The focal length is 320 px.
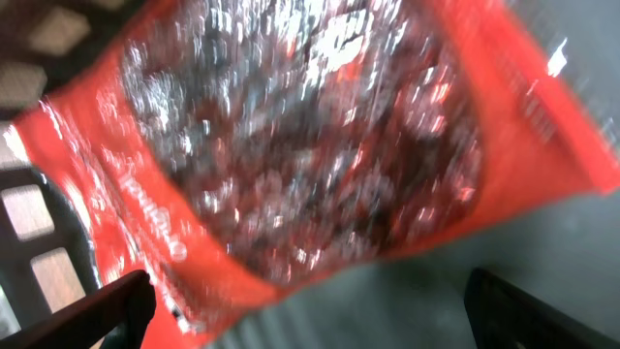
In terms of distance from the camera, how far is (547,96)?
81mm

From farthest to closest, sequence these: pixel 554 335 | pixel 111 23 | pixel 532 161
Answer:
pixel 111 23 > pixel 532 161 > pixel 554 335

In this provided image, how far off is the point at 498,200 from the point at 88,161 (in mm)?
147

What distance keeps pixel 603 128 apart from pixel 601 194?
0.057 feet

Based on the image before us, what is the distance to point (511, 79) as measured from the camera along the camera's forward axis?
3.25 inches

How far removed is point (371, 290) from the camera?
0.109m

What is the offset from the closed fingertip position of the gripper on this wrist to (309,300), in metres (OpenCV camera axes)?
(0.000, 0.014, 0.024)

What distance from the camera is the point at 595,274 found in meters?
0.086

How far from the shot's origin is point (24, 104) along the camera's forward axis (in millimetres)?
122

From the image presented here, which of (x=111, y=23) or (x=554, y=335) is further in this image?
(x=111, y=23)

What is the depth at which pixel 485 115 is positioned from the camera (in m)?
0.086

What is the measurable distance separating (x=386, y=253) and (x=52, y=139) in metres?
0.138

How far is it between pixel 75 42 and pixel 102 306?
94 millimetres

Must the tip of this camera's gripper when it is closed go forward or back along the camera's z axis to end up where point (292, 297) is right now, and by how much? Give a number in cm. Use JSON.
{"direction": "forward", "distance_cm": 2.7}

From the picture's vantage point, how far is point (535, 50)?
0.265ft

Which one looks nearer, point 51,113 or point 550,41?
point 550,41

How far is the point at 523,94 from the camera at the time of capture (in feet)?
0.270

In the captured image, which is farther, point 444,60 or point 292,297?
point 292,297

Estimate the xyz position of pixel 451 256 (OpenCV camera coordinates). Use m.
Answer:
(0.044, 0.025, 0.098)

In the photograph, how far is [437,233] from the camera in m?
0.096

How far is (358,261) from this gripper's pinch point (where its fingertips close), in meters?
0.020

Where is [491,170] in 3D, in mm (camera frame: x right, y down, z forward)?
(51, -1, 88)

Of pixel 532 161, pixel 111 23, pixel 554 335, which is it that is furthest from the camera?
pixel 111 23

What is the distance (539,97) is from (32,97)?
174mm

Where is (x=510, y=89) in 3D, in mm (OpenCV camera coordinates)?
(53, -23, 83)

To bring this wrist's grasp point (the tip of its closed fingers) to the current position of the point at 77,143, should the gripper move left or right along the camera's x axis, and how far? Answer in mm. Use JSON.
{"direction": "left", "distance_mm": 92}

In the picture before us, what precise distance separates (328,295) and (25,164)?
5.30 inches
